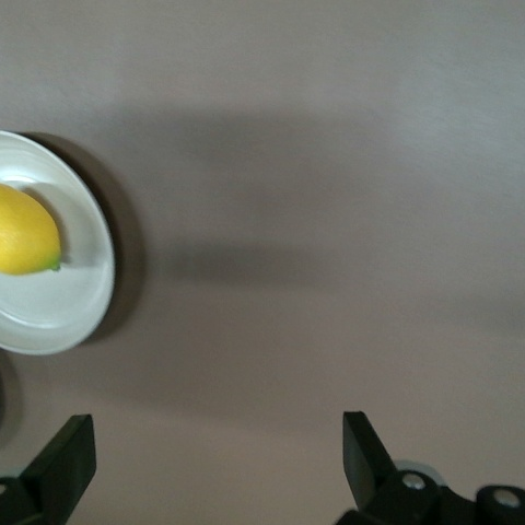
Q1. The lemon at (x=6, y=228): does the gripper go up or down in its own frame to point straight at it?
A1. Go up.

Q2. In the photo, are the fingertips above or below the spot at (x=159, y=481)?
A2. The fingertips appear above the spot at (x=159, y=481) in the photo.

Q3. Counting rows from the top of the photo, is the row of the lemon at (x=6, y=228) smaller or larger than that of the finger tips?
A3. The row number is smaller for the lemon at (x=6, y=228).

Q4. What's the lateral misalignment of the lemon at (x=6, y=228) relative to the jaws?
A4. It's 168 millimetres left.

